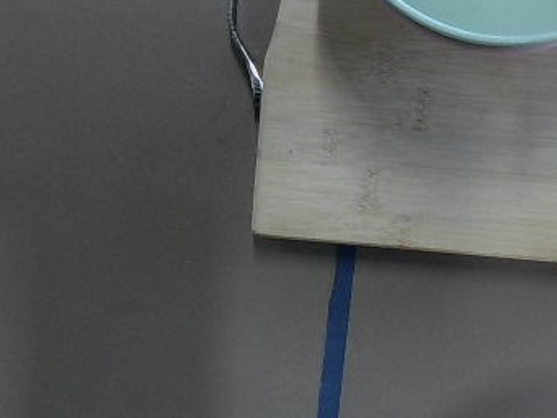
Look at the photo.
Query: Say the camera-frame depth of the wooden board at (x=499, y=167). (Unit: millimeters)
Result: 330 millimeters from the camera.
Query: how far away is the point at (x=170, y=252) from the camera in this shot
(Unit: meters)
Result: 0.353 meters from the camera.
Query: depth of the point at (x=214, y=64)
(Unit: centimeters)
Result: Somewhere near 34.7 centimeters.
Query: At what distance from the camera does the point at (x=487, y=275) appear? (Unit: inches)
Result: Its depth is about 13.4 inches.
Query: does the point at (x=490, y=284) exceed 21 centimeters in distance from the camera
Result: Yes.
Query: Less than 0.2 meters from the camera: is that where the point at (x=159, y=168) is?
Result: No.
